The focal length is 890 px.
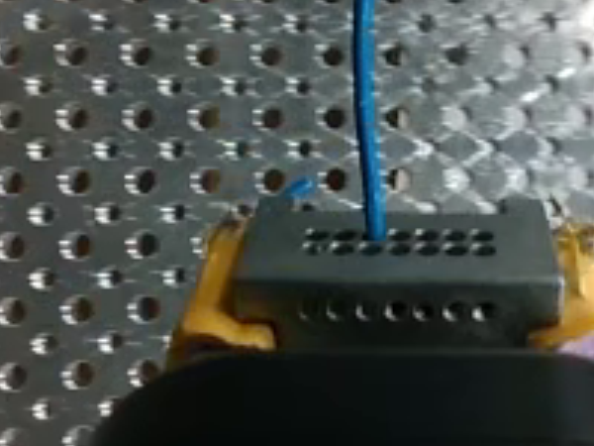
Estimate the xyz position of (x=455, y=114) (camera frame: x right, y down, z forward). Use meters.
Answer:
(0.052, -0.035, 0.286)

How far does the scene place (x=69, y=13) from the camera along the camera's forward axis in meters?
0.290

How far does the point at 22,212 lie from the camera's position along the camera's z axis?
290 millimetres

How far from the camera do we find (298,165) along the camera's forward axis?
0.287m

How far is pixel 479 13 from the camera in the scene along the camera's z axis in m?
0.286

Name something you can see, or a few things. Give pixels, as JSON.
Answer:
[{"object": "dark grey connector", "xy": [393, 254]}, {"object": "blue cable", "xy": [363, 60]}]

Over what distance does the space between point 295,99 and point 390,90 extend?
31 millimetres

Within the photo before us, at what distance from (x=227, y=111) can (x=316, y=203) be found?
4.1cm

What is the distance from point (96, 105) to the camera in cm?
29.0

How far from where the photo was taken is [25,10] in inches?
11.44

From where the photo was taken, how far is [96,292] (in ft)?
0.948

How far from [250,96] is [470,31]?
0.075m

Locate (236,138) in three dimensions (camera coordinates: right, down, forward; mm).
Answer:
(-19, -27, 288)

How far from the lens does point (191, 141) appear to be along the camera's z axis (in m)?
0.288

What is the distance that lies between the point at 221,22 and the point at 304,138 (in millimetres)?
46
